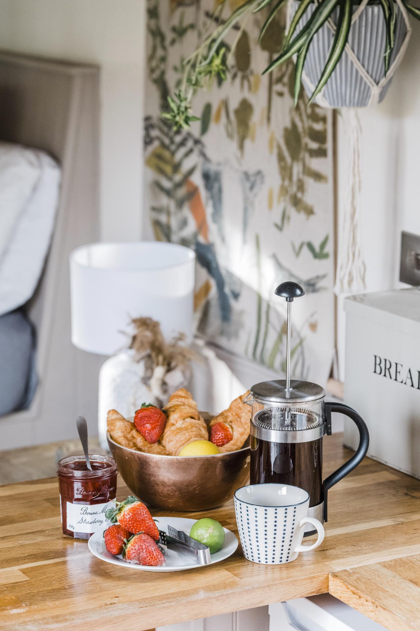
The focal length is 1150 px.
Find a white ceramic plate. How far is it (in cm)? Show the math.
Position in the image: (170, 554)
Opposite edges: (90, 551), (236, 546)
Size in the image = sqrt((236 - 90)**2 + (551 - 546)**2) = 146 px
True size ~ 17.1 cm
Distance = focal length * true size / size in the image = 1150 * 17.1 / 146 = 134.7 cm
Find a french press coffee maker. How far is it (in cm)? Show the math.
Position in the image: (297, 429)
Opposite edges: (276, 289), (312, 531)
Size in the image = sqrt((312 - 276)**2 + (531 - 289)**2) = 245 px
True size ~ 29.5 cm
Distance = focal length * true size / size in the image = 1150 * 29.5 / 245 = 138.5 cm
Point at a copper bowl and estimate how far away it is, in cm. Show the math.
Position in the image: (182, 477)
Opposite edges: (120, 473), (245, 481)
Size in the image = sqrt((245 - 120)**2 + (481 - 473)**2) = 125 px
True size ~ 15.7 cm
Distance = focal length * true size / size in the image = 1150 * 15.7 / 125 = 144.4 cm
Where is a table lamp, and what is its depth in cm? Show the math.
Position in the image: (128, 294)
Opposite edges: (72, 330), (193, 252)
Size in the image = sqrt((193 - 72)**2 + (330 - 252)**2) = 144 px
True size ~ 32.5 cm
Distance = focal length * true size / size in the image = 1150 * 32.5 / 144 = 259.5 cm
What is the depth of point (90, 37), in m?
3.035
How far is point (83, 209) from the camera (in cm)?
306.0
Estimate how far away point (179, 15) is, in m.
2.712
